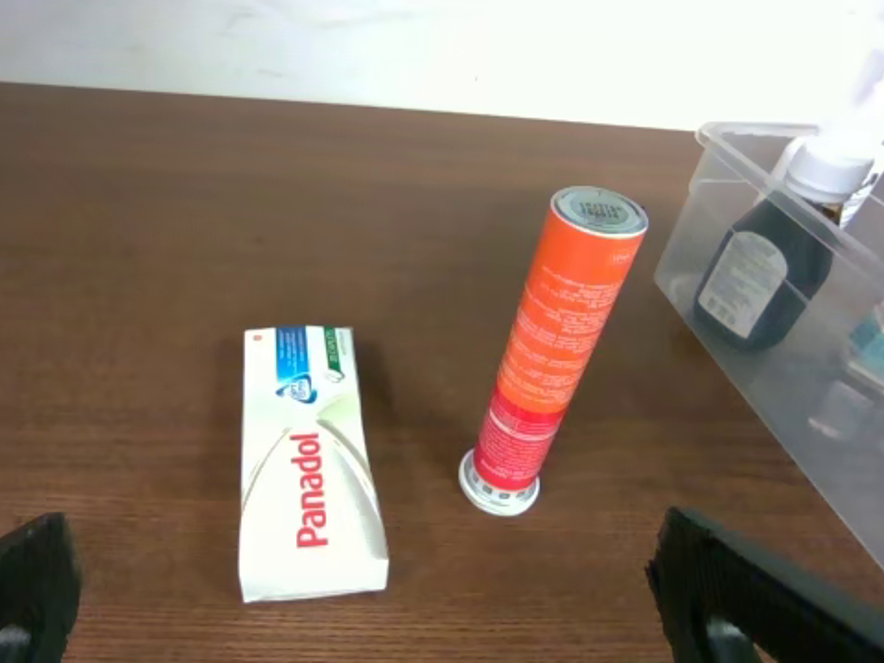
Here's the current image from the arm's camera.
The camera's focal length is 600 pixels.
Q1. Which is it in the photo: is the white cap at pixel (831, 166) to the left or to the right of the white Panadol box at pixel (310, 522)?
[1] left
[2] right
A1. 2

Q2. To put the white cap at pixel (831, 166) at the white Panadol box at pixel (310, 522), which way in the frame must it move? Select up or down.
[1] up
[2] down
A2. 2

